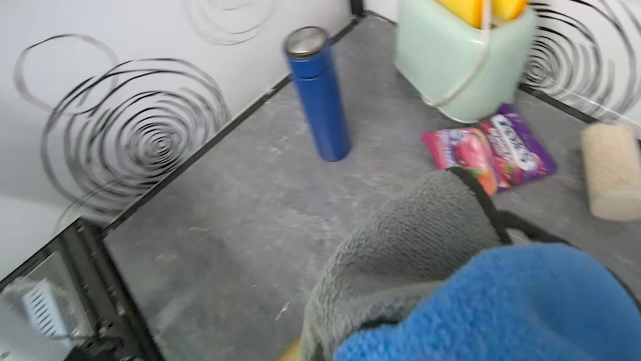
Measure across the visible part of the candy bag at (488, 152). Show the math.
True span ≈ 10.2 cm
Endpoints: (478, 124), (502, 189)
Span in the image = √((502 - 478)² + (189 - 124)²) = 69 px
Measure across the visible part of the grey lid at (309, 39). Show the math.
True span ≈ 5.5 cm
Endpoints: (286, 51), (325, 32)
Span in the image = √((325 - 286)² + (51 - 32)²) = 43 px
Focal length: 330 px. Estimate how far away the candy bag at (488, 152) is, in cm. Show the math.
Distance = focal length · true span / span in the image = 330 · 10.2 / 69 = 48.8 cm
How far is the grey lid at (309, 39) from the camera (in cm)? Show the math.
Distance = focal length · true span / span in the image = 330 · 5.5 / 43 = 42.2 cm
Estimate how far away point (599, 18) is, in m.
0.488
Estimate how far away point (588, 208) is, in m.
0.486
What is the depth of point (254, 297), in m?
0.496
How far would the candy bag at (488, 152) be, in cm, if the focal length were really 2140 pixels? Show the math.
Distance = focal length · true span / span in the image = 2140 · 10.2 / 69 = 316.3 cm
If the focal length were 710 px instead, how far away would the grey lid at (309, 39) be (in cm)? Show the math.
Distance = focal length · true span / span in the image = 710 · 5.5 / 43 = 90.8 cm
